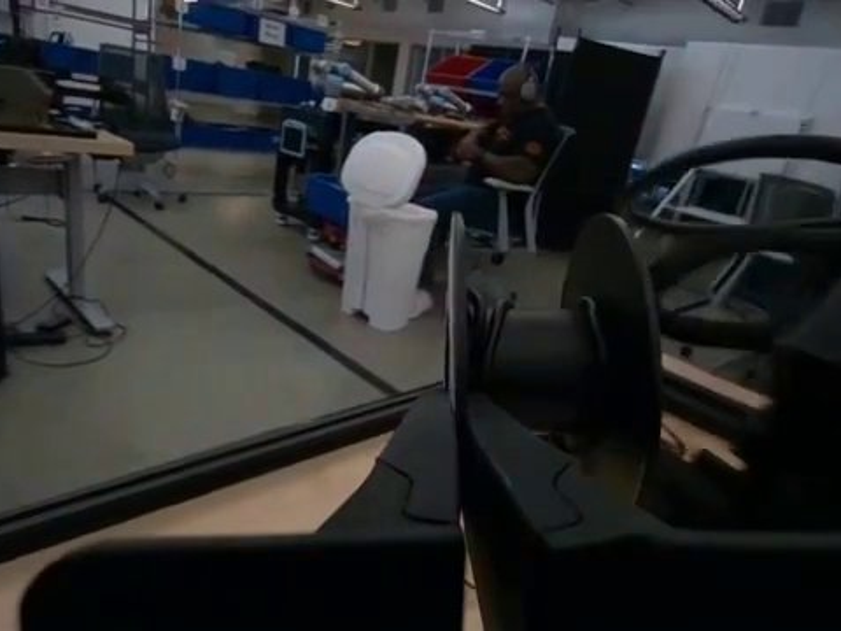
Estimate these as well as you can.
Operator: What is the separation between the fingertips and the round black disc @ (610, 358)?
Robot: 1.7 inches away.
